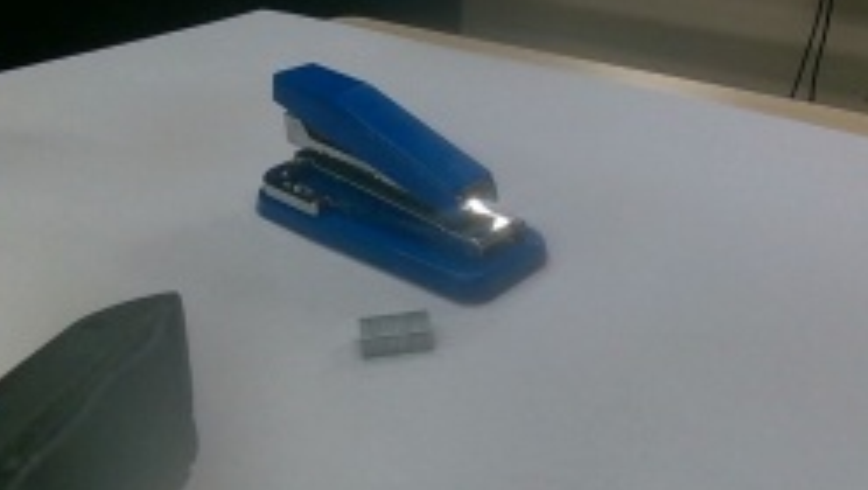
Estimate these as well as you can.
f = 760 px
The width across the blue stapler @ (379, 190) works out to 5.8 cm.
